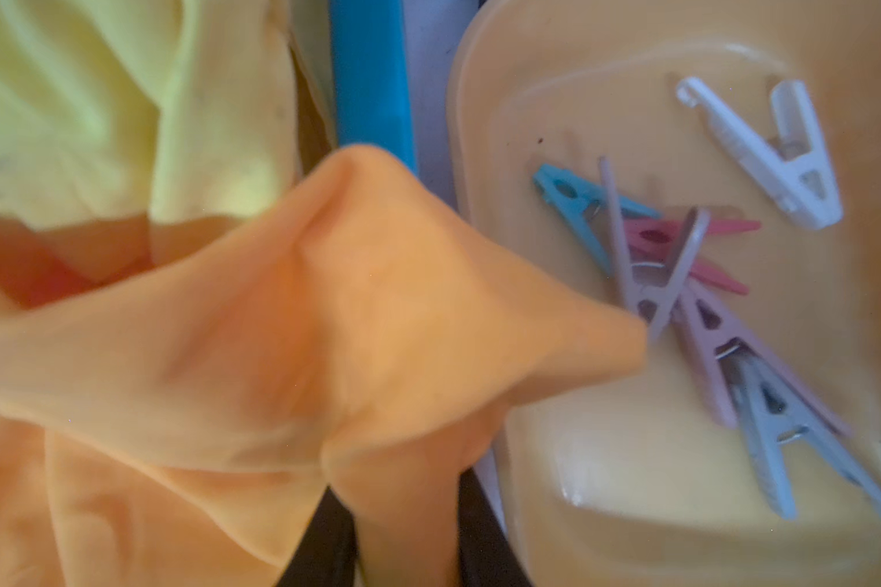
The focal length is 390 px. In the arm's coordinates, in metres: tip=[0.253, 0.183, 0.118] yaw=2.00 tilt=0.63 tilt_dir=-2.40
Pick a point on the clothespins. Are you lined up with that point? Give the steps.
Clothespins: at (710, 336)
Spot straight below the gripper: (452, 379)
Gap right in the picture: about 0.111 m
Gap up in the picture: about 0.023 m
Picture right, in the arm's axes = (cos(yaw), sin(yaw)) = (cos(2.00), sin(2.00)) = (-0.416, 0.909)
Picture up, in the arm's axes = (-sin(yaw), cos(yaw)) = (-0.909, -0.416)
Move = gap right * picture right + gap up * picture up = 0.111 * (-0.416, 0.909) + 0.023 * (-0.909, -0.416) = (-0.067, 0.091) m
New position = tip + move = (0.253, 0.183) + (-0.067, 0.091) = (0.186, 0.274) m
Length of the move = sqrt((-0.067)^2 + 0.091^2) = 0.113 m
Lined up (within 0.02 m)? 0.113 >= 0.02, so no
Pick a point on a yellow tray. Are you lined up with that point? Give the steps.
Yellow tray: at (622, 13)
Spot straight below the gripper: (452, 379)
Gap right in the picture: about 0.076 m
Gap up in the picture: about 0.149 m
Picture right, in the arm's axes = (cos(yaw), sin(yaw)) = (cos(2.00), sin(2.00)) = (-0.416, 0.909)
Picture up, in the arm's axes = (-sin(yaw), cos(yaw)) = (-0.909, -0.416)
Move = gap right * picture right + gap up * picture up = 0.076 * (-0.416, 0.909) + 0.149 * (-0.909, -0.416) = (-0.167, 0.007) m
New position = tip + move = (0.253, 0.183) + (-0.167, 0.007) = (0.086, 0.190) m
Length of the move = sqrt((-0.167)^2 + 0.007^2) = 0.167 m
Lined up (within 0.02 m)? 0.167 >= 0.02, so no
